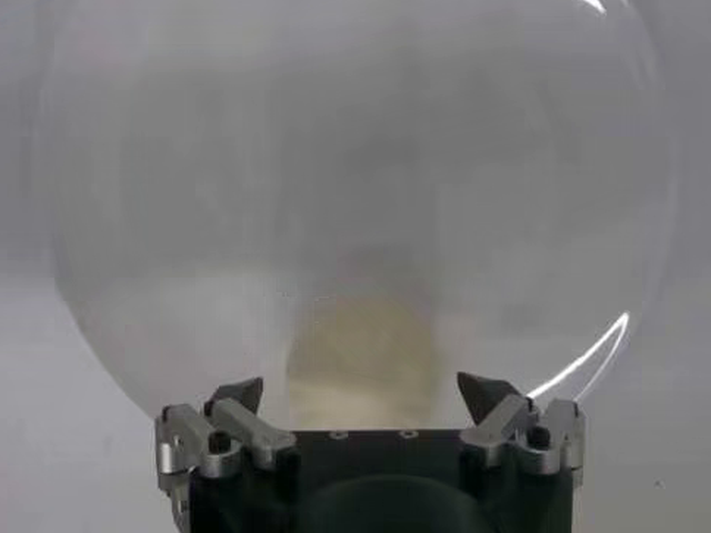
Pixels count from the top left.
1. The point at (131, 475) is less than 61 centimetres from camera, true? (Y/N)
Y
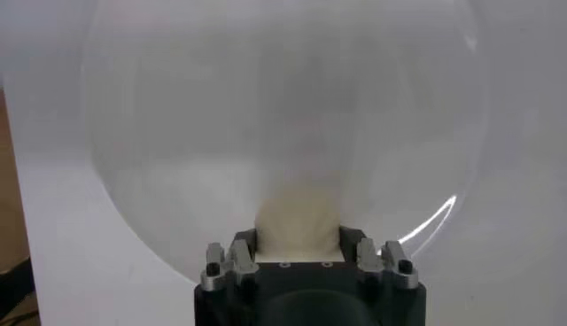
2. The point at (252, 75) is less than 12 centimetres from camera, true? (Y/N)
N
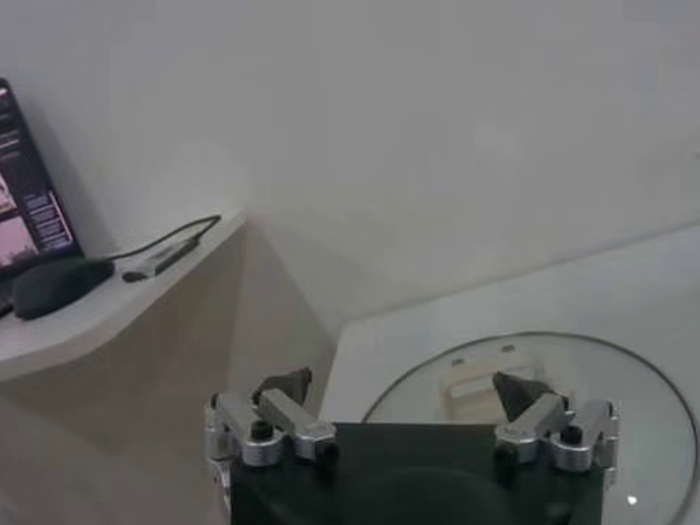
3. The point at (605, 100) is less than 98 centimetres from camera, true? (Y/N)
Y
